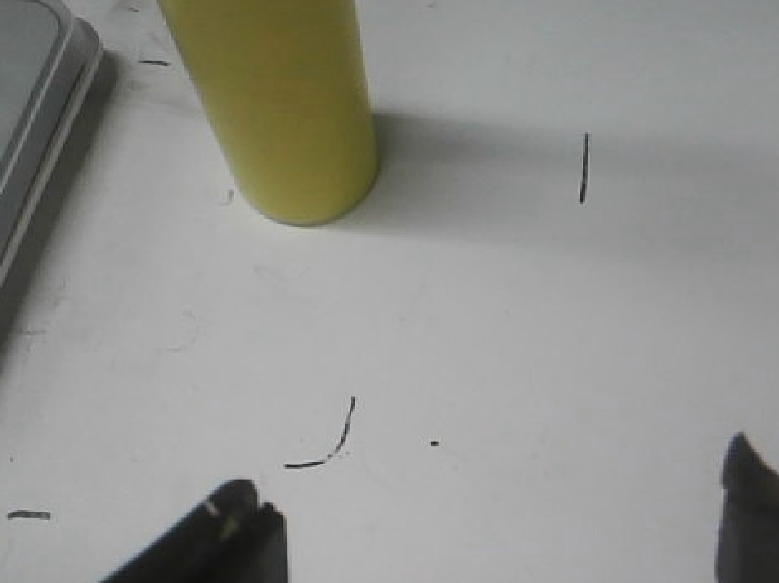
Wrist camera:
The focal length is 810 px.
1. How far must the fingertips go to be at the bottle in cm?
~20.0 centimetres
